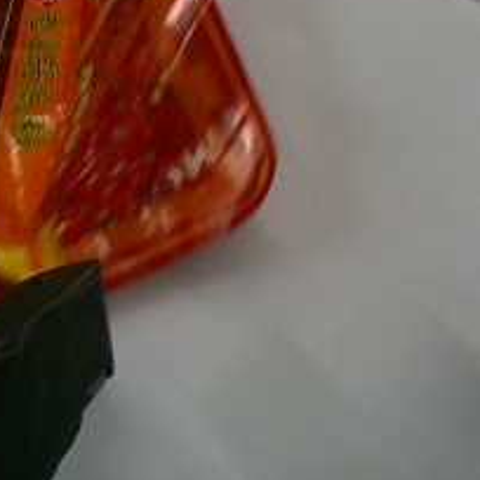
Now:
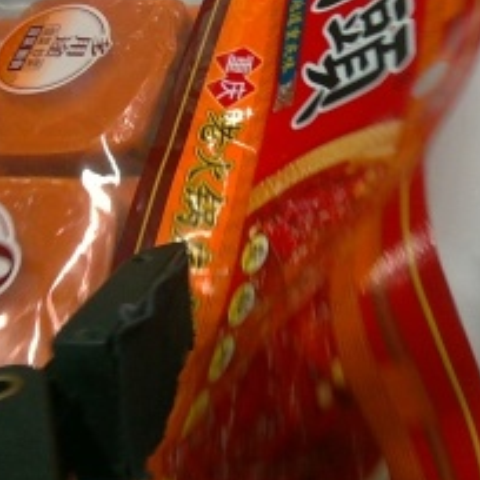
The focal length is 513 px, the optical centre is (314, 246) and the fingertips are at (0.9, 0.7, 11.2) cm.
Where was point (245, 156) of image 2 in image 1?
[69, 39]
